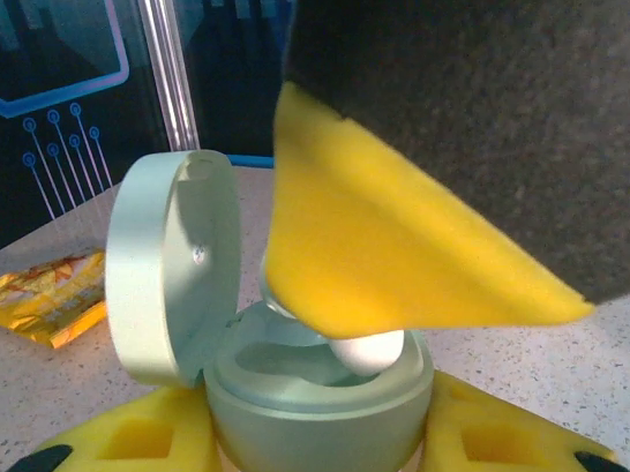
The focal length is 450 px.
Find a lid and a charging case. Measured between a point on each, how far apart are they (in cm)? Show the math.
Lid: pixel (187, 312), depth ≈ 8.1 cm
Charging case: pixel (312, 428), depth ≈ 6.1 cm
Offset in the image plane ≈ 2.6 cm
Depth offset = 8.1 - 6.1 = 2.0 cm
Distance = √(offset in the image plane² + depth offset²) = √(2.6² + 2.0²) = 3.3 cm
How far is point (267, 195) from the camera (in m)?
0.624
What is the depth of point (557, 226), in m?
0.037
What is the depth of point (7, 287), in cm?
42.0
